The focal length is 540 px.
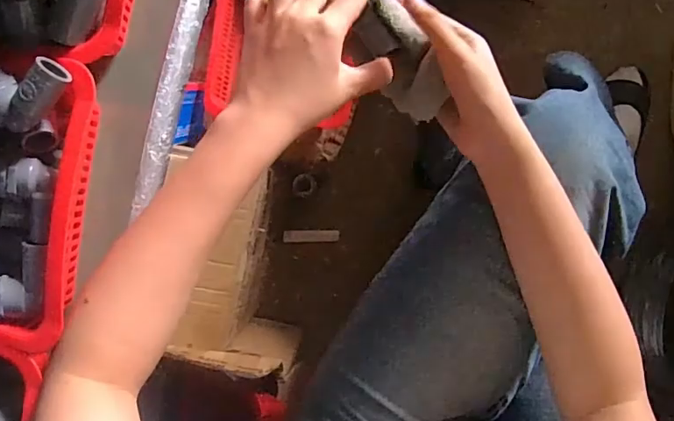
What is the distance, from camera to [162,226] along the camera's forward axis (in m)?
0.34

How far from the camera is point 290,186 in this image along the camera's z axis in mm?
1054

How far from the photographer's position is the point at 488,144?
0.39 m

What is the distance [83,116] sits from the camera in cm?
31.4

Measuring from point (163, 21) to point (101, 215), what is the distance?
6.13 inches

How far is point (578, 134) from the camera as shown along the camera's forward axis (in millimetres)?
402

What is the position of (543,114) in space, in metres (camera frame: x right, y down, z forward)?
(0.177, -0.082, 0.430)

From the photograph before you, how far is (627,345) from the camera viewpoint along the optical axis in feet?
1.15

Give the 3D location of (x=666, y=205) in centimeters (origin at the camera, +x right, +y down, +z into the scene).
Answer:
(76.3, -2.7, 107.1)

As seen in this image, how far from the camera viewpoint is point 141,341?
0.33 m

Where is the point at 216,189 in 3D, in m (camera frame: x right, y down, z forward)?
(-0.079, -0.014, 0.352)

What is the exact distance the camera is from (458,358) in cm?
43.5

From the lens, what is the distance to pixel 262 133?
14.27 inches
